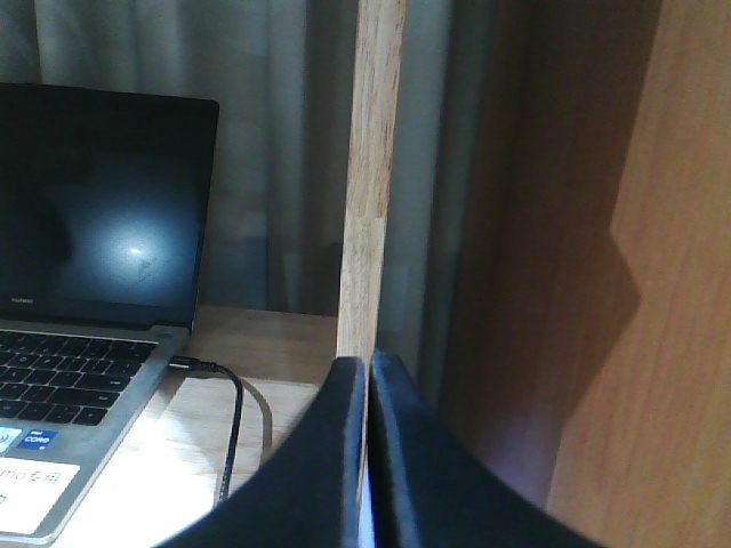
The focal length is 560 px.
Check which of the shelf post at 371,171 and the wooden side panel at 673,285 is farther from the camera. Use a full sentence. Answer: Checking the shelf post at 371,171 against the wooden side panel at 673,285, the farther from the camera turns out to be the wooden side panel.
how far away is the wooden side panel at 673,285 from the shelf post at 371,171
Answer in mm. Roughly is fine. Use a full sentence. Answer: distance from the shelf post at 371,171 to the wooden side panel at 673,285 is roughly 186 mm
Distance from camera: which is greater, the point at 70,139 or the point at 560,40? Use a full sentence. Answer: Of the point at 70,139 and the point at 560,40, the one sitting further away is the point at 70,139.
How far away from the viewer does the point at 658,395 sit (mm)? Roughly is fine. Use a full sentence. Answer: Along the camera's viewing axis, the point at 658,395 is 316 mm out.
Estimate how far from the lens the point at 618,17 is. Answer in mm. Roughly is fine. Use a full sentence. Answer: From the lens, the point at 618,17 is about 372 mm away.
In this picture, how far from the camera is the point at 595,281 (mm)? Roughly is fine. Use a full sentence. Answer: The range from the camera to the point at 595,281 is 380 mm.
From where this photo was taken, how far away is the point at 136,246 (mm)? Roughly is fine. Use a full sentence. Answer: The distance between the camera and the point at 136,246 comes out to 537 mm.
